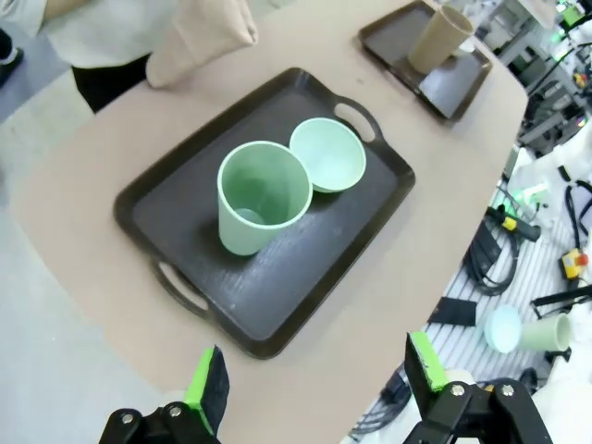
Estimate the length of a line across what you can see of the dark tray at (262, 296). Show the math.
Real size ~ 28.5 cm
Opposite edges: (191, 136), (347, 269)
Size in the image = sqrt((347 - 191)**2 + (269 - 136)**2) = 205 px
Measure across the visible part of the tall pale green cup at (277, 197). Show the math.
Real size ~ 8.4 cm
Opposite edges: (218, 199), (311, 196)
Size in the image = sqrt((311 - 218)**2 + (199 - 196)**2) = 93 px
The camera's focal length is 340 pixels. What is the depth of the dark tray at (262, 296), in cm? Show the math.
Depth = focal length * real size / size in the image = 340 * 28.5 / 205 = 47.3 cm
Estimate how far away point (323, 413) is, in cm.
40.8
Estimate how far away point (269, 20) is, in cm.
58.7
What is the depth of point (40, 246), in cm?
36.2
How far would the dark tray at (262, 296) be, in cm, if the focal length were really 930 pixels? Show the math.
Depth = focal length * real size / size in the image = 930 * 28.5 / 205 = 129.3 cm
